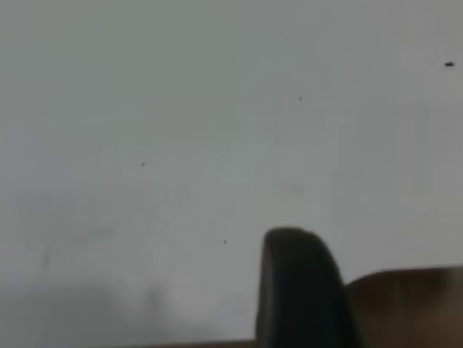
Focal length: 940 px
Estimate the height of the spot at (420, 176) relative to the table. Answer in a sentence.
It's 0.0 cm up.
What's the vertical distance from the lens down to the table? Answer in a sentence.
The camera is at 40.6 cm.
